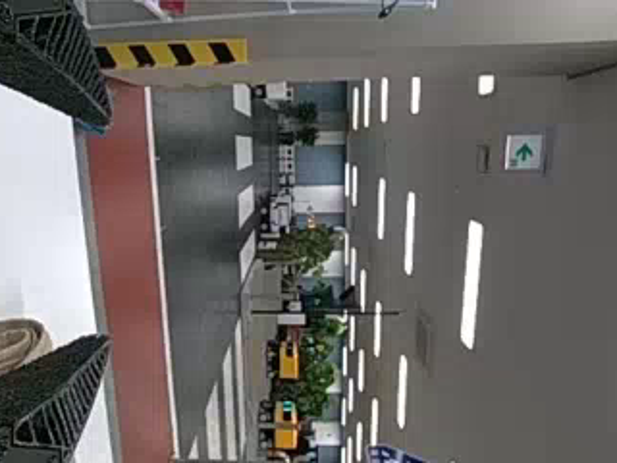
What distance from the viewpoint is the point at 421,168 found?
602.2 cm

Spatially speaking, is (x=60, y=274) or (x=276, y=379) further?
(x=276, y=379)

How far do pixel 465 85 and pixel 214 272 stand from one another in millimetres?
3398

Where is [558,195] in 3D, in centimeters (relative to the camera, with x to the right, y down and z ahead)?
(160.6, -23.1, 281.3)

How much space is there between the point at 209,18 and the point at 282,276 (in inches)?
313.54

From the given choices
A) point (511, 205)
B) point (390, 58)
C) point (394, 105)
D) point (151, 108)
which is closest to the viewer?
point (390, 58)

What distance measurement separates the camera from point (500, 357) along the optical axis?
3.644 m

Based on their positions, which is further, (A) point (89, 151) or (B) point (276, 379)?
(B) point (276, 379)

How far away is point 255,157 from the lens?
876.2cm

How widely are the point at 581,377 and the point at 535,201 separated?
1.183 metres

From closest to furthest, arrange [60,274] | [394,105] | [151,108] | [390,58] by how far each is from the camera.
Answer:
[60,274], [390,58], [151,108], [394,105]

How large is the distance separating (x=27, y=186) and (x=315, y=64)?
6.395 feet

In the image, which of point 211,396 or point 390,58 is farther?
point 211,396

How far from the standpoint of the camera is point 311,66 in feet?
7.037

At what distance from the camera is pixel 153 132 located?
9.834 ft

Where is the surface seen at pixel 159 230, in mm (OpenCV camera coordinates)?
(-1138, -7, 3093)

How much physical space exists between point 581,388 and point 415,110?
14.552ft

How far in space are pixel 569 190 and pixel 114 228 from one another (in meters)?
2.797

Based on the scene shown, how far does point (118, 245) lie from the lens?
8.088 feet

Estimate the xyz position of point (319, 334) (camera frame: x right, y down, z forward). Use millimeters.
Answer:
(275, 2940, 11979)

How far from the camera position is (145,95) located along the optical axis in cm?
283.7

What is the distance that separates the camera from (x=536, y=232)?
307.1 cm

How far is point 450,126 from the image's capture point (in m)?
4.822
